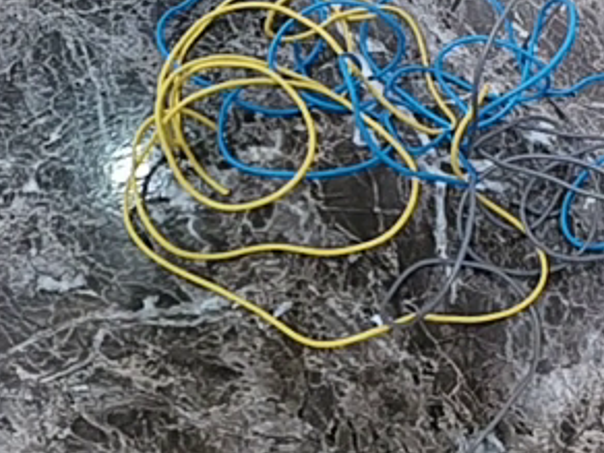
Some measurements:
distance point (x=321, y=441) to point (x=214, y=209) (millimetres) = 83
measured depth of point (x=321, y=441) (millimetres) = 207
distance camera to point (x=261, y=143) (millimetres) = 246
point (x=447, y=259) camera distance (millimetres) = 234
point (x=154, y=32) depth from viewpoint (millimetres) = 262
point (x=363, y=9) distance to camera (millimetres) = 258
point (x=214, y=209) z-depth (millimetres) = 234
